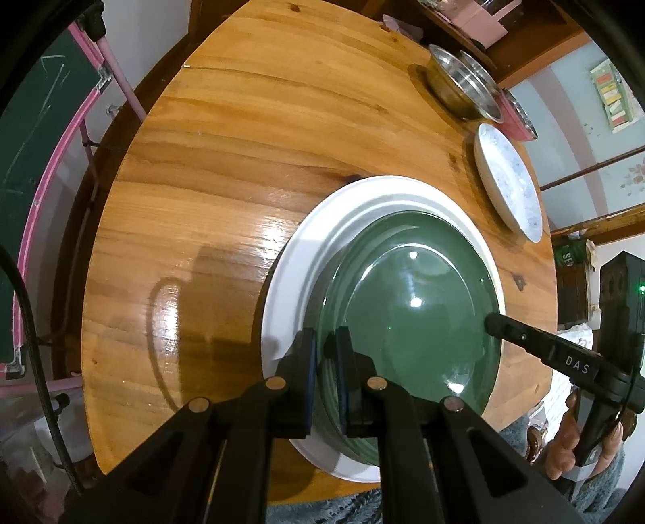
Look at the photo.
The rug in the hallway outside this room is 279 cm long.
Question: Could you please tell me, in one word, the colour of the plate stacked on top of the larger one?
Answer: Green

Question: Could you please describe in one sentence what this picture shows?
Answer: A black gripper reaches over a wooden table where a green plate rests on a larger white plate, with several bowls near the far edge and a person's hand holding a black device on the right.

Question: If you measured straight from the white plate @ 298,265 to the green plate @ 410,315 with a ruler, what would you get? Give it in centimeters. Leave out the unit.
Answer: 8.0

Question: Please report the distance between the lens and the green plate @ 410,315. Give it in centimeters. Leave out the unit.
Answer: 15.2

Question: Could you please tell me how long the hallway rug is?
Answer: 279 cm

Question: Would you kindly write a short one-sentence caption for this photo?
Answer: A gripper hovers over stacked plates on a wooden table.

